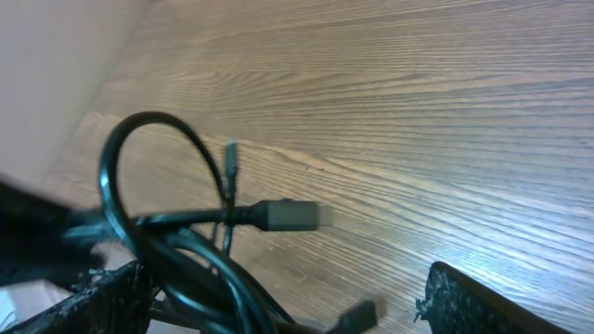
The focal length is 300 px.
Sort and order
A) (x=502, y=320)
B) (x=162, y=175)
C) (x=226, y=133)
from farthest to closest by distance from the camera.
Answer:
1. (x=162, y=175)
2. (x=226, y=133)
3. (x=502, y=320)

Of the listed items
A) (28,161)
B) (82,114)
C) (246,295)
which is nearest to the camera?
(246,295)

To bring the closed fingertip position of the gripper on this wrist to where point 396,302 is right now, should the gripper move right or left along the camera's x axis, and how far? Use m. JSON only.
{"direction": "right", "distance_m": 0.089}

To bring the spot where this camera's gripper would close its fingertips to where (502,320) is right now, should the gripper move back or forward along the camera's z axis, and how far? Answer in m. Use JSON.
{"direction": "back", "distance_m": 0.033}

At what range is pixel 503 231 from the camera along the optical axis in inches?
9.48

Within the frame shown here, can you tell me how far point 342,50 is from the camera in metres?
0.413

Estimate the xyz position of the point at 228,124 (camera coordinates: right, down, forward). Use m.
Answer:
(-0.103, -0.064, 0.473)

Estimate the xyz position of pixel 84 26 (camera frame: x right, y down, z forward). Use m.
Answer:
(-0.554, -0.368, 0.788)

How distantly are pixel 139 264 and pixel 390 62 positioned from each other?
356 mm

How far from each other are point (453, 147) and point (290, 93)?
0.230m

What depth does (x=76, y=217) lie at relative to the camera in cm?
10.8

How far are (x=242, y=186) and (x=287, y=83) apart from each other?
0.538ft

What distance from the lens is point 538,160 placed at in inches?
9.74

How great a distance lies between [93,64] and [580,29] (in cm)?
99.4

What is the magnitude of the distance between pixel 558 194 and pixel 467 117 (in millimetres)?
98

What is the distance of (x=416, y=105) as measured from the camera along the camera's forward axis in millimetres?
324

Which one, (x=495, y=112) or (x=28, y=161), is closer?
(x=495, y=112)

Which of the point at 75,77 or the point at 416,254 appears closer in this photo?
the point at 416,254

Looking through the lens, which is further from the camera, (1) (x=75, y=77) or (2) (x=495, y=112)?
(1) (x=75, y=77)

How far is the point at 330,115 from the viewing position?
37.8 cm

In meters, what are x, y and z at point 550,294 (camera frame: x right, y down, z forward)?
(0.182, 0.092, 0.212)

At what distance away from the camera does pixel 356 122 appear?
0.354 m

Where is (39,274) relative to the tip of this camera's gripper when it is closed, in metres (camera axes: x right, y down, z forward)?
(-0.089, 0.003, 0.009)

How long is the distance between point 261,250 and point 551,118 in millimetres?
309

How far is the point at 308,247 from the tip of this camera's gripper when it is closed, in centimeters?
23.4

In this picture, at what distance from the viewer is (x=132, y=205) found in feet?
1.707

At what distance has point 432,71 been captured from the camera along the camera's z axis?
33.1cm
